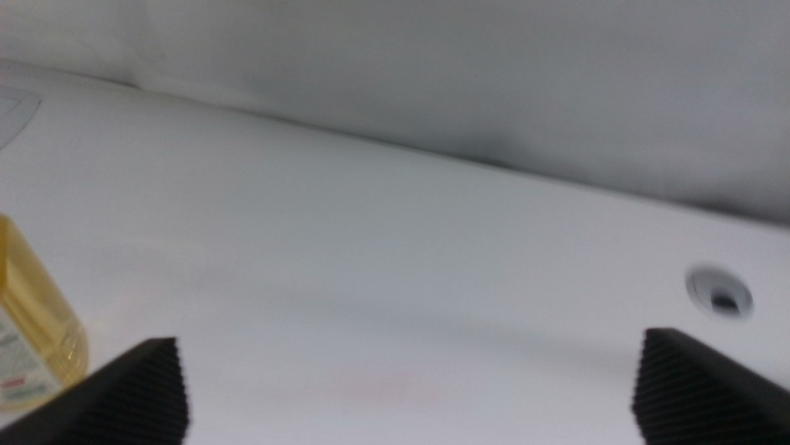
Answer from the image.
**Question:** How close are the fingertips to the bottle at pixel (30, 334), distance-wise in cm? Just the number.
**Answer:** 27.8

